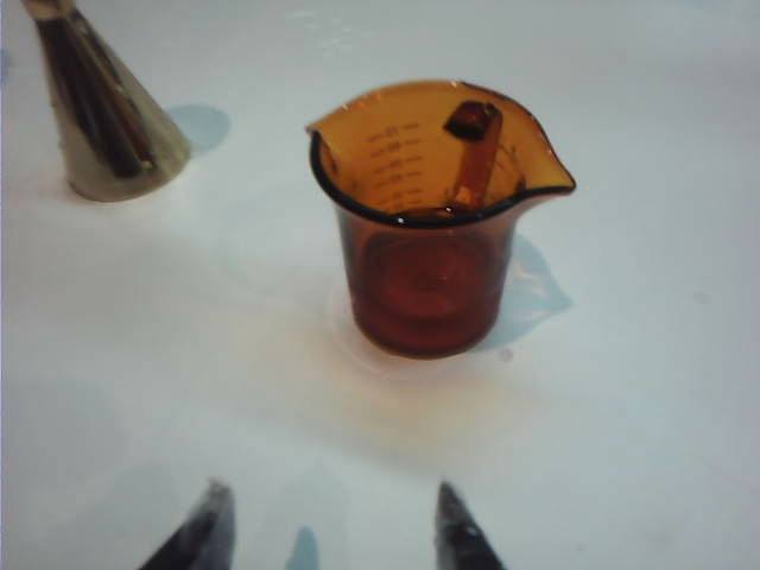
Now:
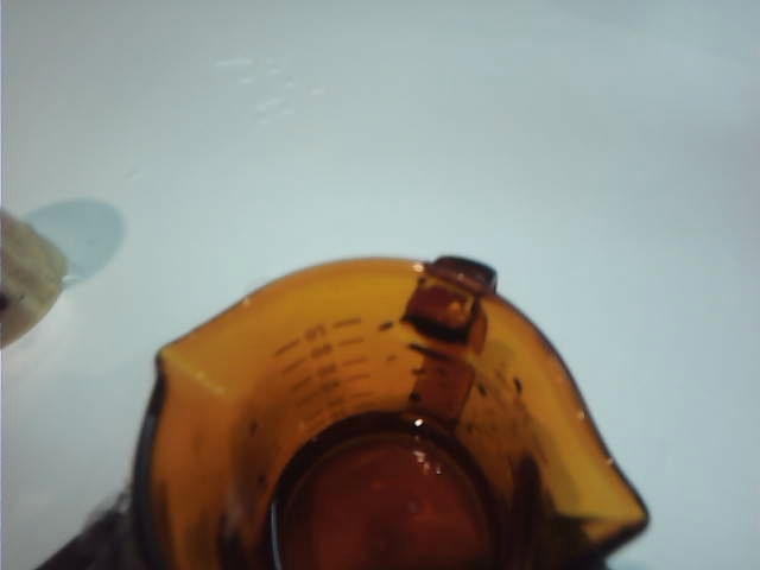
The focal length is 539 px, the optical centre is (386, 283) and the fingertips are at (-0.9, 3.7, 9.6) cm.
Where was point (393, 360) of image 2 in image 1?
[437, 159]
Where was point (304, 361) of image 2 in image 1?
[383, 151]
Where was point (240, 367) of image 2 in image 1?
[347, 141]
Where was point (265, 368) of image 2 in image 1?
[361, 149]
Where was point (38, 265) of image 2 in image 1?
[173, 140]
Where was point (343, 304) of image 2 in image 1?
[409, 111]
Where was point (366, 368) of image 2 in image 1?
[419, 166]
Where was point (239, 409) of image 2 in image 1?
[344, 168]
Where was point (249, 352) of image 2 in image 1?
[353, 133]
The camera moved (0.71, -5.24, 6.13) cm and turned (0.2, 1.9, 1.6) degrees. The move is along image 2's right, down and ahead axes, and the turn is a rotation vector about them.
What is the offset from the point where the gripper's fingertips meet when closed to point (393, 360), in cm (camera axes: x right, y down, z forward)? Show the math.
In image 1: (437, 159)
Lens distortion: small
Corrected for the turn = (437, 159) rotated by (-0.2, -1.9, -1.6) degrees = (416, 160)
Shift in y = 160 − 360 = -200 px
Pixels from centre = 160 − 283 = -123 px
Depth = (focal length × move down − pixels from centre × move ahead) / shift = (539 × (-5.24) − (-123) × 6.13) / (-200) = (-2824.36 − (-753.99)) / (-200) = -2070.37 / (-200) = 10.4 cm
Right of the camera = (x − centre x) × depth / focal length = (393 − 386) × 10.4 / 539 = 0.1 cm
Down from the camera = (y − centre y) × depth / focal length = (360 − 283) × 10.4 / 539 = 1.5 cm
From the fingertips = (right, down, depth) − fingertips = (0.1, 1.5, 10.4) − (-0.9, 3.7, 9.6) = (1.0, -2.2, 0.8) cm
Between the fingers? no
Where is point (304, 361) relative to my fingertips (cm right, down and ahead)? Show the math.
In image 1: (383, 151)
Lens distortion: small
Corrected for the turn = (383, 151) rotated by (-0.2, -1.9, -1.6) degrees = (361, 153)
Shift in y = 153 − 361 = -208 px
Pixels from centre = 153 − 283 = -130 px
Depth = (focal length × move down − pixels from centre × move ahead) / shift = (539 × (-5.24) − (-130) × 6.13) / (-208) = (-2824.36 − (-796.9)) / (-208) = -2027.46 / (-208) = 9.7 cm
Right of the camera = (x − centre x) × depth / focal length = (304 − 386) × 9.7 / 539 = -1.5 cm
Down from the camera = (y − centre y) × depth / focal length = (361 − 283) × 9.7 / 539 = 1.4 cm
From the fingertips = (right, down, depth) − fingertips = (-1.5, 1.4, 9.7) − (-0.9, 3.7, 9.6) = (-0.6, -2.3, 0.1) cm
Between the fingers? no
